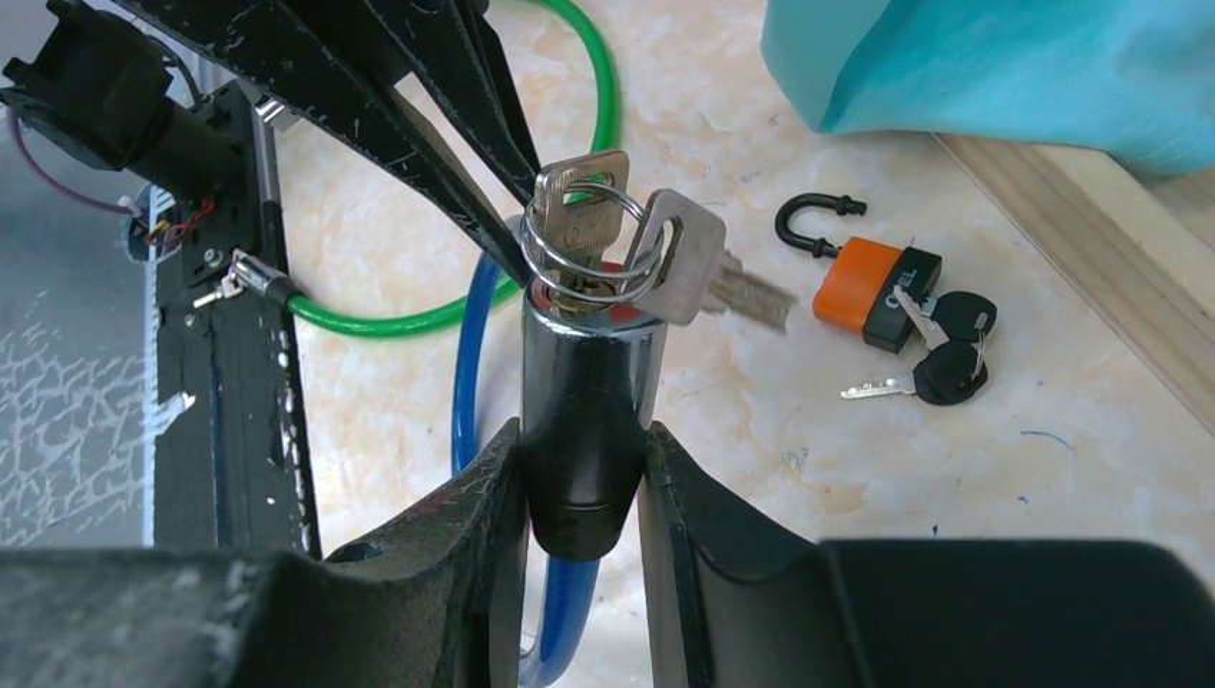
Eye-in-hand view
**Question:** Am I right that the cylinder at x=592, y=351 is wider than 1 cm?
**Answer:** Yes.

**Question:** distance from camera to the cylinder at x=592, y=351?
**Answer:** 9.9 cm.

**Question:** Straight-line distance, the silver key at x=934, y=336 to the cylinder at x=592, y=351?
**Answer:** 21.3 cm.

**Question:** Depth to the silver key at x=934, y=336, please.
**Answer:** 26.0 cm.

